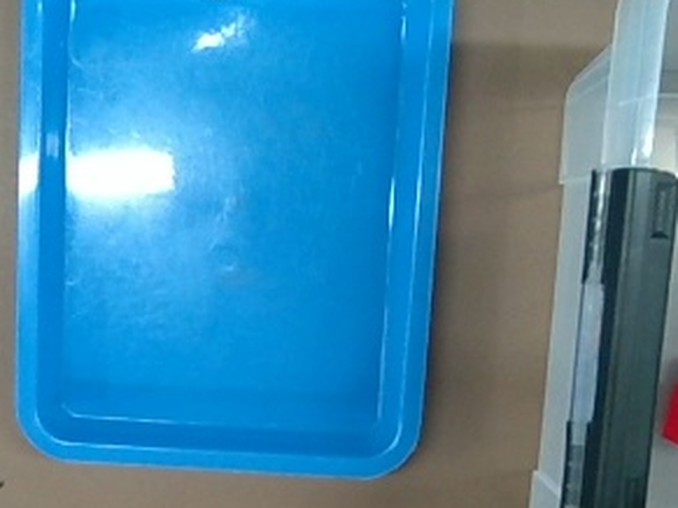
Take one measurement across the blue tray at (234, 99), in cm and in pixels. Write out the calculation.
Physical size ≈ 26.4 cm
Opposite edges: (22, 196), (436, 210)
Apparent size = sqrt((436 - 22)^2 + (210 - 196)^2) = 414 px
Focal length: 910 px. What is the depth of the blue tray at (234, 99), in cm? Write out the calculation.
Depth = focal length * physical size / apparent size = 910 * 26.4 / 414 = 58.0 cm
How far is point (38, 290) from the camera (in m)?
0.588
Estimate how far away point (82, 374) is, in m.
0.617
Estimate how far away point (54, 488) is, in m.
0.631
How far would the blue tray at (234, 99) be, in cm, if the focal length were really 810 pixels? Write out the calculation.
Depth = focal length * physical size / apparent size = 810 * 26.4 / 414 = 51.7 cm
